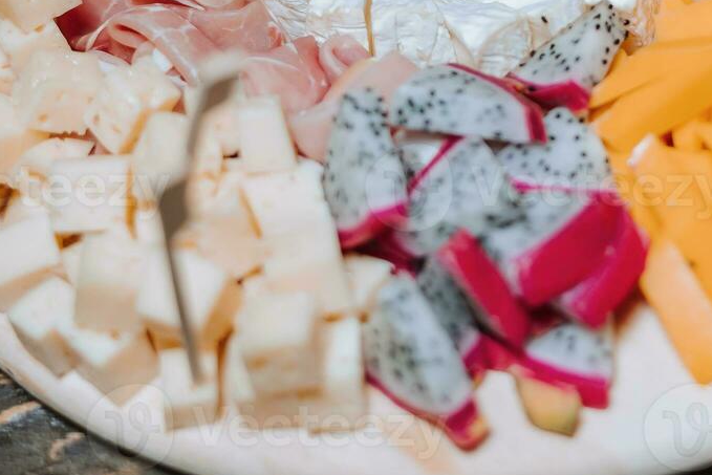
Q1. Give me the range from the camera to the white cheese cube located at (280, 343).
A) 17.5 centimetres B) 27.7 centimetres C) 43.9 centimetres
A1. C) 43.9 centimetres

Q2. Estimate the dragon fruit slice located at (419, 363)'s real width, not how big it looks in the image. (in centimetres)
A2. 2.1 centimetres

Q3. how wide would u say the white cheese cube located at (280, 343) is
A) 0.9 centimetres B) 2.0 centimetres
A3. B) 2.0 centimetres

Q4. How far apart are the white cheese cube located at (280, 343) and the dragon fruit slice located at (419, 363) in real space, point to point?
A) 1.7 centimetres B) 3.5 centimetres C) 0.8 centimetres D) 0.4 centimetres
A4. B) 3.5 centimetres

Q5. Camera-to-dragon fruit slice located at (419, 363) range?
A) 45.2 centimetres B) 29.2 centimetres
A5. A) 45.2 centimetres

